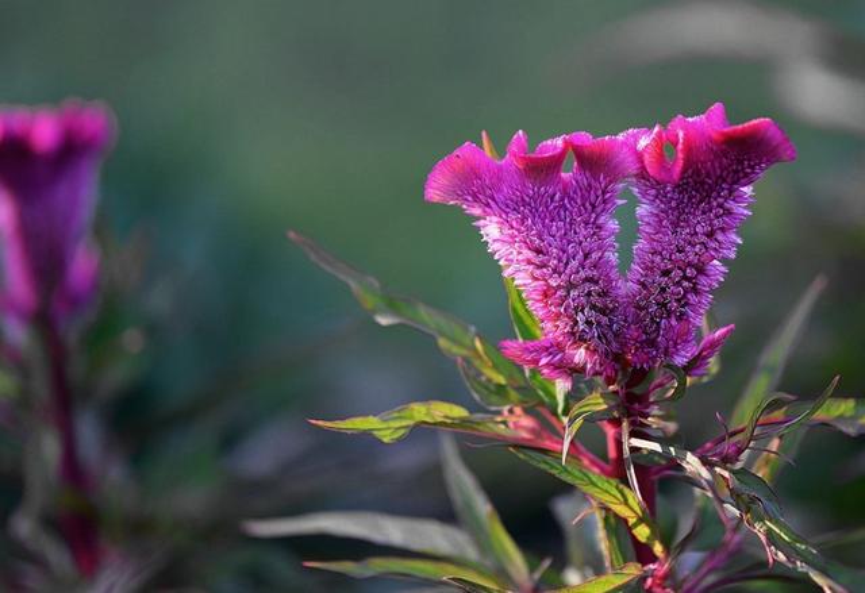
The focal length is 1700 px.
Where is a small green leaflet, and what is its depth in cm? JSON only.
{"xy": [426, 323], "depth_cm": 44.0}
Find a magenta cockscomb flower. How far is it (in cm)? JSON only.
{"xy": [585, 228], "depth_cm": 39.2}
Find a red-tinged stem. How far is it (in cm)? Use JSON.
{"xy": [69, 459], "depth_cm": 69.0}
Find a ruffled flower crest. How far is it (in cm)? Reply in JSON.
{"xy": [689, 224], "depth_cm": 38.5}
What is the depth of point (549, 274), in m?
0.393
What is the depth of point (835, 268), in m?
0.774
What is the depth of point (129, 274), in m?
0.750
